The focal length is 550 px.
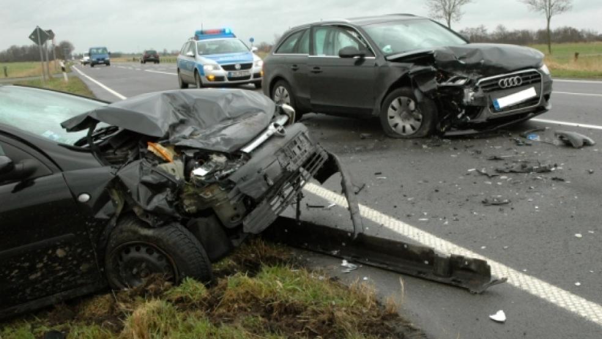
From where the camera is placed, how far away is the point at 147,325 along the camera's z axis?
299 centimetres

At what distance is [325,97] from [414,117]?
67.4 inches

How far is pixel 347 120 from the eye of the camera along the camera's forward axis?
32.4 ft

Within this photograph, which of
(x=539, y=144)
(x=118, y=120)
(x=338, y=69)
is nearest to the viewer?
(x=118, y=120)

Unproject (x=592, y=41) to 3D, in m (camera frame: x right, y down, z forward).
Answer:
(26.91, -11.77, 51.00)

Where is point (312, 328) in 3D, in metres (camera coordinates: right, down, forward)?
(0.06, 0.84, 2.92)

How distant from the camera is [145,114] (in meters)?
3.73

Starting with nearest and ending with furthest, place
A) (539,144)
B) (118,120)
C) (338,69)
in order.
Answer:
1. (118,120)
2. (539,144)
3. (338,69)

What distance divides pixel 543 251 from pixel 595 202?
1261 mm

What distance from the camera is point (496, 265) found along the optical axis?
3.74 m

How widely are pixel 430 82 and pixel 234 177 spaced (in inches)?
176

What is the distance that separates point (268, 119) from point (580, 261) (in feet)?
7.77

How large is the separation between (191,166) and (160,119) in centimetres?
48

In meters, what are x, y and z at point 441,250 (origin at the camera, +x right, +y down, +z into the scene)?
(1.03, 0.59, 4.04)

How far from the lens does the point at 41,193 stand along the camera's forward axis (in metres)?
3.29

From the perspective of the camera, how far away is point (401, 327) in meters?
3.02

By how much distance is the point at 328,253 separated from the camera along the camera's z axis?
160 inches

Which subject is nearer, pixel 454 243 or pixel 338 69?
pixel 454 243

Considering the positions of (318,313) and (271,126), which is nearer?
(318,313)

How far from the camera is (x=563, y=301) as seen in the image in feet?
10.6

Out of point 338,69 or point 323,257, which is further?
point 338,69

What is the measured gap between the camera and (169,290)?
10.8 feet

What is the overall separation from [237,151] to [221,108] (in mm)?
740
